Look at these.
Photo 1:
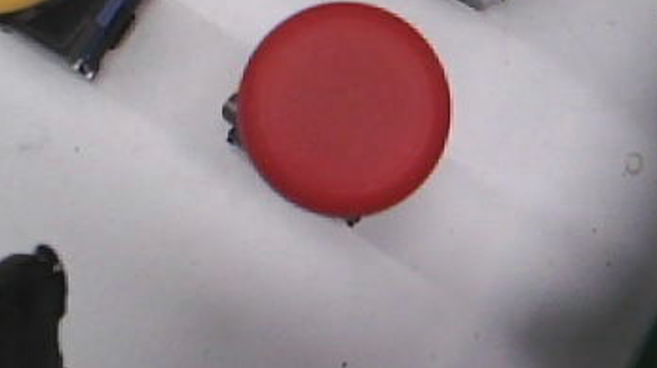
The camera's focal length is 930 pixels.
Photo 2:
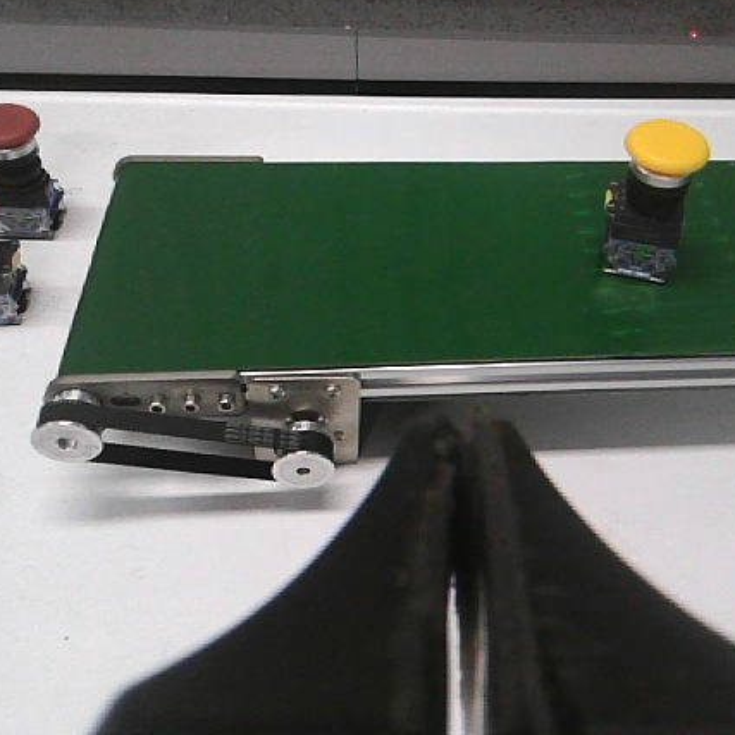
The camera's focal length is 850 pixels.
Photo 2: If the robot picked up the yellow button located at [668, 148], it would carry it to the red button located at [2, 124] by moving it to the left in the frame.
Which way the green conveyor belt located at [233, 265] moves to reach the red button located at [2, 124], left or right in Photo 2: left.
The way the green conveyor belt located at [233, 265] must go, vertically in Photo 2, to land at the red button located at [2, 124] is up.
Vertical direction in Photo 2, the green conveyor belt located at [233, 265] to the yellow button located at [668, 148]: up.
